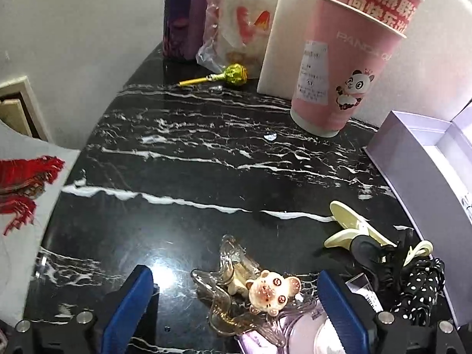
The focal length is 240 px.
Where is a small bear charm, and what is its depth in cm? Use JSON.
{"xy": [271, 290], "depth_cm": 9.3}
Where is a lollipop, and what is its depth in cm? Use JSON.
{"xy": [234, 75], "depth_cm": 23.5}
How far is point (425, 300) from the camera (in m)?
0.101
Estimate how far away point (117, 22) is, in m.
0.338
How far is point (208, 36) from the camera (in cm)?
22.8
